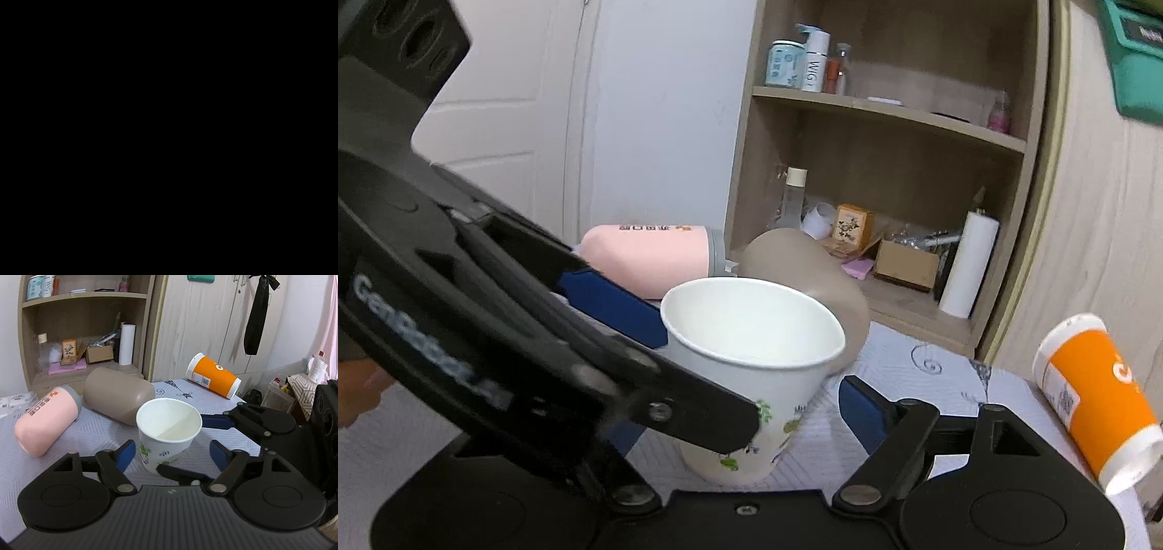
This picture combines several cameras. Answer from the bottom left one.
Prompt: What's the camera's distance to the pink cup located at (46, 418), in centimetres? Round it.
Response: 16 centimetres.

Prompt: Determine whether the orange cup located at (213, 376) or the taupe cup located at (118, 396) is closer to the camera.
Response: The taupe cup.

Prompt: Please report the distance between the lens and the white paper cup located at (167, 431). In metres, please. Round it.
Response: 0.20 metres.

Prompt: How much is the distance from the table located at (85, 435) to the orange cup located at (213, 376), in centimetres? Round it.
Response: 32 centimetres.

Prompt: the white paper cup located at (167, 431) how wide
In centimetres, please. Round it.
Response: 6 centimetres.

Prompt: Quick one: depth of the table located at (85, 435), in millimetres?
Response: 213 millimetres.

